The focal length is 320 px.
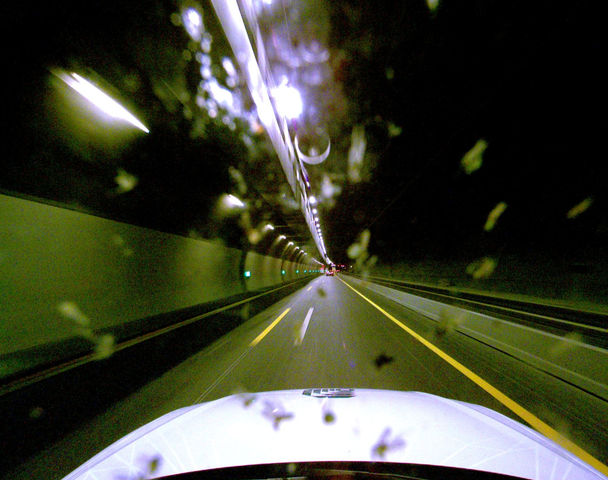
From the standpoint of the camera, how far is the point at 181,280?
13.9m

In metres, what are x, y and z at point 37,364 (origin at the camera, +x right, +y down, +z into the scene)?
(-4.28, 2.00, 5.28)

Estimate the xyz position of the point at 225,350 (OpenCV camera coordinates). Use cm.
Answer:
(-148, 210, 604)

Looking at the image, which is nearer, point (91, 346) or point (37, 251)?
point (91, 346)

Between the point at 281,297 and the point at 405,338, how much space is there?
1158 centimetres

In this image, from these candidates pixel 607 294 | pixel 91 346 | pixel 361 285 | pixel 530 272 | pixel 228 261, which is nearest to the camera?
pixel 91 346

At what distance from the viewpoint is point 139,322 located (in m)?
9.51

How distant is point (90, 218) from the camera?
8650mm

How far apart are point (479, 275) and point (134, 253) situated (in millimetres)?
20629

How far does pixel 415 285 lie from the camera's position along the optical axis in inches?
1113

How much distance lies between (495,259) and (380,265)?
44.8 metres

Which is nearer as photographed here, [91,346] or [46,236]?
[91,346]

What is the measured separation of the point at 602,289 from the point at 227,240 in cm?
1779

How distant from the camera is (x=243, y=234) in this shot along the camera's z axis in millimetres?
21600

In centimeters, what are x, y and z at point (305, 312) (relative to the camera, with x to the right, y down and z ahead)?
(10, 254, 1103)

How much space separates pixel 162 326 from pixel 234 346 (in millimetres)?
3755

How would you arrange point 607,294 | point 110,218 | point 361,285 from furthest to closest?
point 361,285 → point 607,294 → point 110,218

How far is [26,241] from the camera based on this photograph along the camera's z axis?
703 cm

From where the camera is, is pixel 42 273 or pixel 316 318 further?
pixel 316 318

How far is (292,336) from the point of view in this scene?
720cm

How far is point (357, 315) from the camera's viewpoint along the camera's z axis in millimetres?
10021

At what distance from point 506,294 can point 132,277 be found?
55.1ft

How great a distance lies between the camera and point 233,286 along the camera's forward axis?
822 inches
